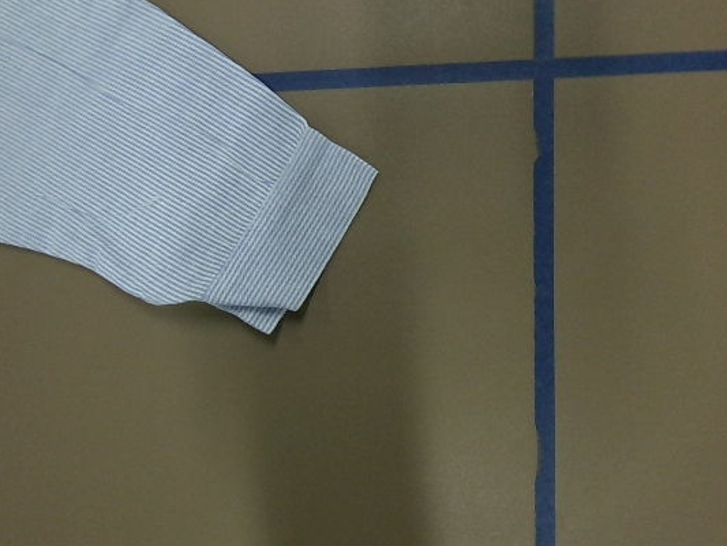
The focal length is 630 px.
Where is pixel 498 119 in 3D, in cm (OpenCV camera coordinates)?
(6.7, -7.7, 31.6)

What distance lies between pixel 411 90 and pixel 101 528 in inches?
11.21

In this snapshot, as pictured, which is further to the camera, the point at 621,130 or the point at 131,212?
the point at 131,212

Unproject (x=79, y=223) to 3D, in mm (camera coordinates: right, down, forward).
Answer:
(-152, -27, 340)

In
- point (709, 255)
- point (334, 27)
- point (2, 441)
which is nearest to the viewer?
point (709, 255)

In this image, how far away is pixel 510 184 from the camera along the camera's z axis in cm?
31.4

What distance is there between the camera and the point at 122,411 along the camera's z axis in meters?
0.339

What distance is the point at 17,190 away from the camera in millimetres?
348

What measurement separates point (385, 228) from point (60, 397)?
19.9 cm

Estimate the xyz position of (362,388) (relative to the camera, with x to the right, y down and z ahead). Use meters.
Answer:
(-0.001, 0.059, 0.322)

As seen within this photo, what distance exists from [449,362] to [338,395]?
0.059 meters

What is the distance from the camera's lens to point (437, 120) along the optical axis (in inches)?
12.59

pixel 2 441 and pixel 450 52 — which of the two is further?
pixel 2 441

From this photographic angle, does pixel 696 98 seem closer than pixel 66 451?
Yes

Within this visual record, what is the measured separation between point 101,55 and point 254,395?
7.83 inches

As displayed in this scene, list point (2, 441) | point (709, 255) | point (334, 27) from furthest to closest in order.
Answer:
point (2, 441), point (334, 27), point (709, 255)

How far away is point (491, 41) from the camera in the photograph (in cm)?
31.6

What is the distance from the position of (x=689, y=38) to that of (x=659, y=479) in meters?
0.214

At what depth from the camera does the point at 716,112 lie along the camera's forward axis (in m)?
0.302

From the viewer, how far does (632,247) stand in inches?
12.04

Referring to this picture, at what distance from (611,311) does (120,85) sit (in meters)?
0.279

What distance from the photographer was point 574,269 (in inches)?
12.17

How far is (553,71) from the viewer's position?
1.023 feet
